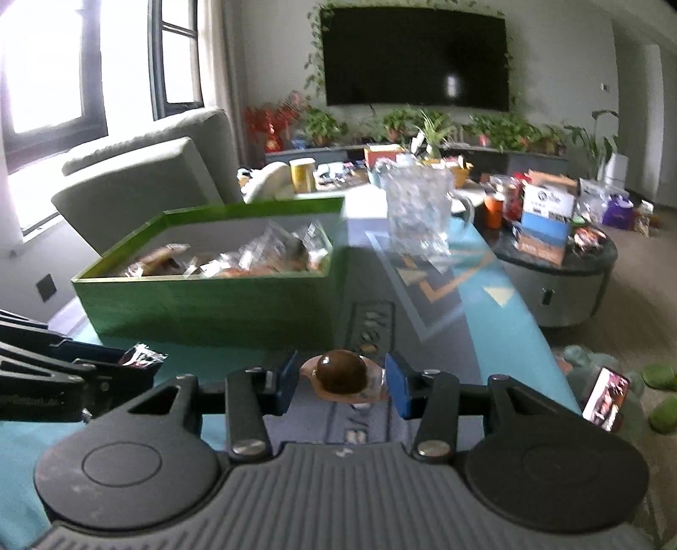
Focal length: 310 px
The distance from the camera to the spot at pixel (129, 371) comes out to 0.13 metres.
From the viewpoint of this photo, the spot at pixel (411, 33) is 1.97 metres away.
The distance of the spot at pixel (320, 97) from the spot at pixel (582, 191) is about 2.49 metres.
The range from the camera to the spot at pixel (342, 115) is 2.46 metres.
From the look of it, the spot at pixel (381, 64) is 2.16 metres from the camera.
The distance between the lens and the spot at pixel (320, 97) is 2.38 metres.
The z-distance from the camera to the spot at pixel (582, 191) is 2.16 metres.
